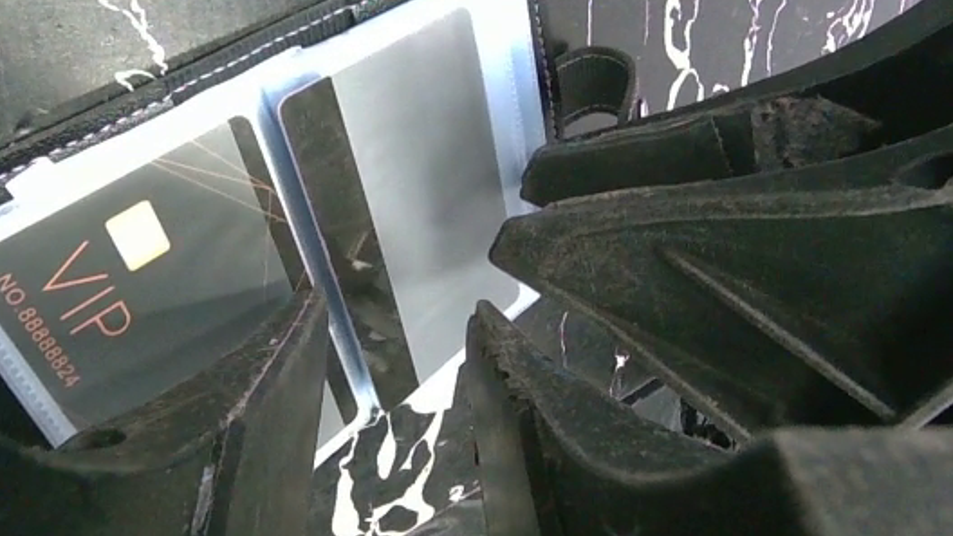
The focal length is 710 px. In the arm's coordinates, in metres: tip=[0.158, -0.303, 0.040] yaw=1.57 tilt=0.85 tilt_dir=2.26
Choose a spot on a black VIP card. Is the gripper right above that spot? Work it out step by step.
Black VIP card: at (123, 293)
Spot straight below the gripper: (352, 294)
Offset right in the image ≈ -0.048 m
Offset up in the image ≈ 0.015 m
Image right, in the arm's axes = (cos(yaw), sin(yaw)) = (cos(1.57), sin(1.57)) = (0.001, 1.000)
Image up, in the arm's axes = (-sin(yaw), cos(yaw)) = (-1.000, 0.001)
Move = offset right · image right + offset up · image up = -0.048 · (0.001, 1.000) + 0.015 · (-1.000, 0.001) = (-0.015, -0.048) m
Goal = tip + move = (0.158, -0.303) + (-0.015, -0.048) = (0.143, -0.351) m
Distance to move = √((-0.015)² + (-0.048)²) = 0.050 m
Lined up (within 0.02 m)? 0.050 ≥ 0.02, so no
